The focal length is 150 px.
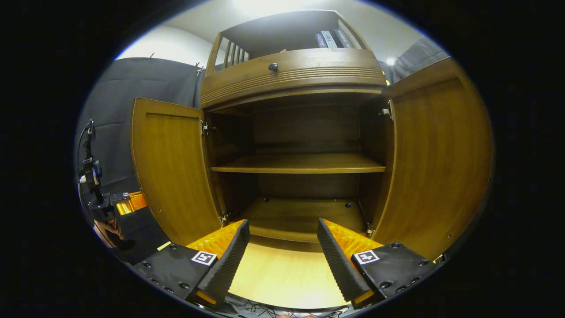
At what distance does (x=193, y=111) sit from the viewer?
344 mm

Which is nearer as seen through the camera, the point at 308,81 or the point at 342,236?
the point at 342,236

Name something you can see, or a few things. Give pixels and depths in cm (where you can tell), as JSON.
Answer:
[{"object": "pale table", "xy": [283, 278]}, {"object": "big brown shoe cabinet", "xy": [291, 71], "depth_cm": 28.9}, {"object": "shelf", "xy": [300, 163]}]

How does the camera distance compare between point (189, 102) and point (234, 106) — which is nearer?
point (234, 106)

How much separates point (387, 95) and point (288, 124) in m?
0.523

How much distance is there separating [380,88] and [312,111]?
422mm

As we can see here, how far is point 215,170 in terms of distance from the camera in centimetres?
43.9

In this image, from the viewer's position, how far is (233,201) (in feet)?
1.868

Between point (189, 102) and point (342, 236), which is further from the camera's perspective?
point (189, 102)

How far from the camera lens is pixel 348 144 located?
62.5 centimetres

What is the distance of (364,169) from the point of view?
0.300 metres

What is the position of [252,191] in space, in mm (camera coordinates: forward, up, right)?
(762, -182, -171)

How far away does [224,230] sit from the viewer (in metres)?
0.117

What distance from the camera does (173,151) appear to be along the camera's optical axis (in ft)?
0.976

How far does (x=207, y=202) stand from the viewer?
0.417m

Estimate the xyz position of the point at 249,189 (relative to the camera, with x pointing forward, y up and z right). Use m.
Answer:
(0.720, -0.164, -0.181)

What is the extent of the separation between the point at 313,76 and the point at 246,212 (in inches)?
26.49

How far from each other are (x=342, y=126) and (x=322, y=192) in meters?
0.411
